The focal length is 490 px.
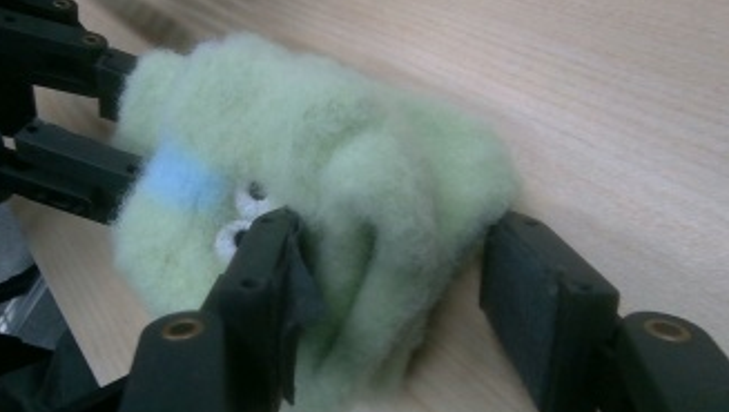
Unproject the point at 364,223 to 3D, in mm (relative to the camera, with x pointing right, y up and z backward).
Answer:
(0, -3, -86)

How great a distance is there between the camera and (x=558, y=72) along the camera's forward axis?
0.120 metres

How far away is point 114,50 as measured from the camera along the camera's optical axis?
6.18 inches

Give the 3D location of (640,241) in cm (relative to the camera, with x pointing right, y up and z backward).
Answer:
(5.6, -0.7, -10.0)

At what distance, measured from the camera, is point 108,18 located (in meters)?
0.239

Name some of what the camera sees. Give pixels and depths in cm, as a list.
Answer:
- plush [324, 190]: 8.8 cm

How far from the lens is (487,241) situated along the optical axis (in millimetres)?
91

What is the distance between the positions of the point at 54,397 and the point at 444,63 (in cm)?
30.3

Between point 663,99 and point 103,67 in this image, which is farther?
point 103,67

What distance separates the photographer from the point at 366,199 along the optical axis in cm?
8.3

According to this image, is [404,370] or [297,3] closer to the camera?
[404,370]

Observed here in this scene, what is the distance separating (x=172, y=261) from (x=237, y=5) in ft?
0.434

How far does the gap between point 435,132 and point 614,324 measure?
1.92 inches

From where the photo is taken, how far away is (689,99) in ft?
0.342

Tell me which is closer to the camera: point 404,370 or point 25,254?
point 404,370

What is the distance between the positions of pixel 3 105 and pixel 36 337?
1.309m

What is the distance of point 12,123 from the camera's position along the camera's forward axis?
0.175 metres

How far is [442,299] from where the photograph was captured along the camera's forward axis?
0.370 feet
